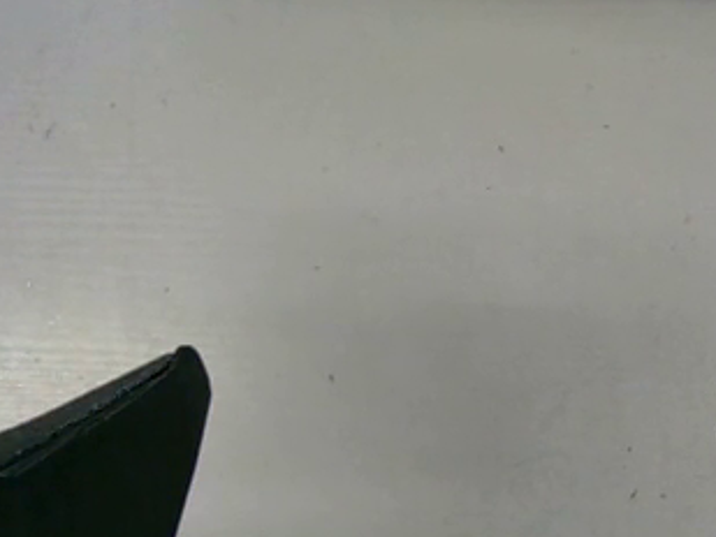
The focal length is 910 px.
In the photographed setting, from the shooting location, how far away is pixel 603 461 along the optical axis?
40.8 centimetres

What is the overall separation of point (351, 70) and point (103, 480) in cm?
35.2

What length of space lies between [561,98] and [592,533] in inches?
8.55

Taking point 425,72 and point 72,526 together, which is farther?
point 425,72

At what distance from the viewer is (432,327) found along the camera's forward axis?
0.416m

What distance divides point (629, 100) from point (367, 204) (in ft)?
0.506

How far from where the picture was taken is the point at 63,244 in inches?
15.99

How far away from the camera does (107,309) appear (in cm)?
40.1

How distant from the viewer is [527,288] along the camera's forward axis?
428mm

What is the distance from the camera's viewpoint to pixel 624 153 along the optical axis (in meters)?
0.456

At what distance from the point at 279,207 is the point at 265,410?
0.093 metres

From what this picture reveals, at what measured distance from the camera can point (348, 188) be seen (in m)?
0.430

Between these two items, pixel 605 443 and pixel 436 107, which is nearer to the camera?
pixel 605 443

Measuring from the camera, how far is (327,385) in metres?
0.403

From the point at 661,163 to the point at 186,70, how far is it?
0.240m

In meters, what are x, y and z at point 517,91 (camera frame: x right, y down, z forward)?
(0.082, -0.091, 0.457)

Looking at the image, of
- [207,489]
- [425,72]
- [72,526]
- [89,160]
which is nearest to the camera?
[72,526]

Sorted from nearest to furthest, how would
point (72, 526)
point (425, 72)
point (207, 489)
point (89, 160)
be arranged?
point (72, 526) → point (207, 489) → point (89, 160) → point (425, 72)

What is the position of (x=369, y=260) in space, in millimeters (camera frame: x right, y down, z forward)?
(6, -4, 421)

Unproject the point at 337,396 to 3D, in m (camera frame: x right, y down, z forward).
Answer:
(-0.008, 0.056, 0.402)

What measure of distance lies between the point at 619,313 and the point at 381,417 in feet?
0.419

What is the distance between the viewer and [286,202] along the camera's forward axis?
1.391ft

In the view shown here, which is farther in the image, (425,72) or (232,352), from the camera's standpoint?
(425,72)
